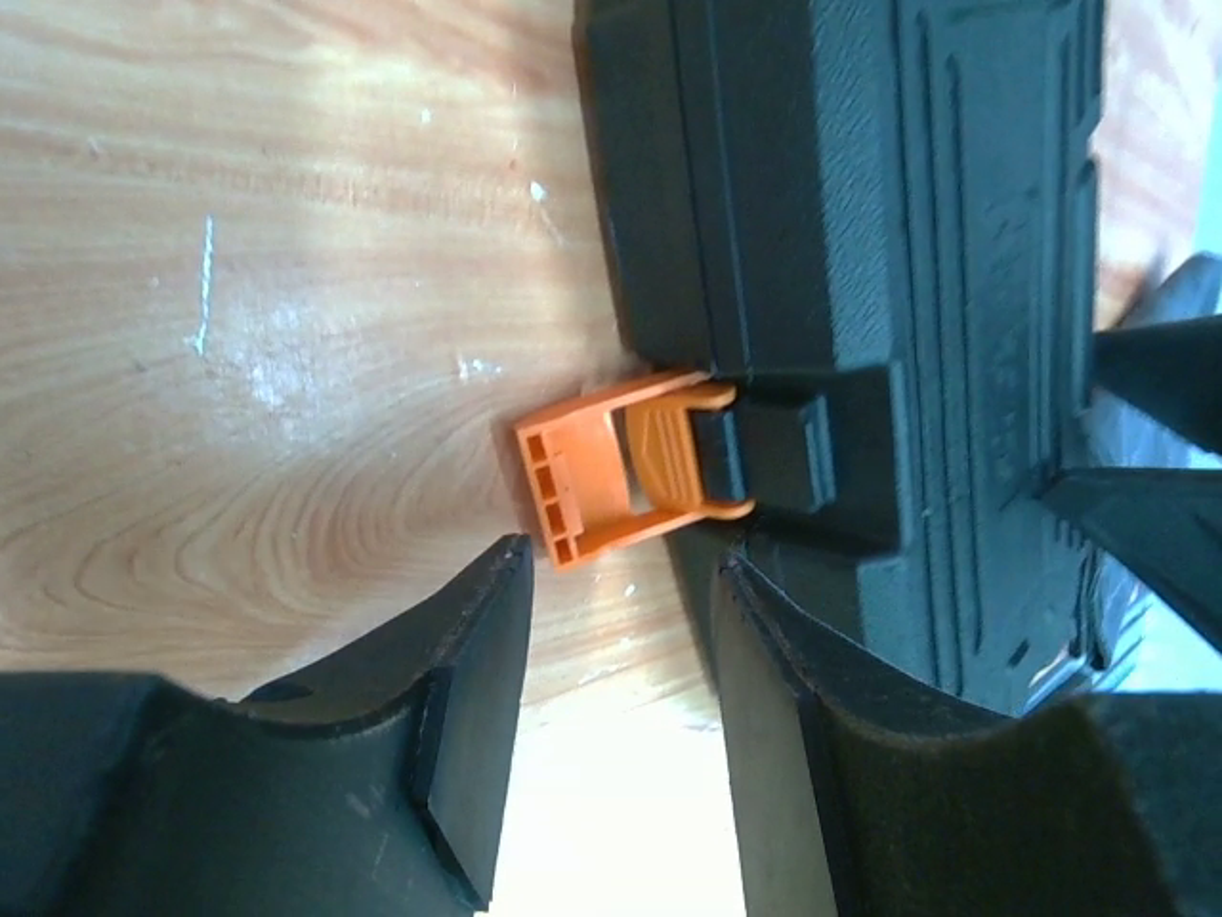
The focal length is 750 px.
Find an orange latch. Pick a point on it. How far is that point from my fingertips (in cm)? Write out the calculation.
Where the fingertips would meet: pixel (618, 558), depth ≈ 14.9 cm
Orange latch: pixel (566, 440), depth ≈ 16.6 cm
Forward = object depth − fingertip depth = 16.6 − 14.9 = 1.7 cm
Right of the fingertips ≈ -1.2 cm
Down from the fingertips ≈ -2.4 cm
Distance = √(forward² + right² + down²) = √(1.7² + (-1.2)² + (-2.4)²) = 3.2 cm
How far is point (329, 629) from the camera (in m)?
0.144
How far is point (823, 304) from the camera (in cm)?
14.1
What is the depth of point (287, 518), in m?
0.135
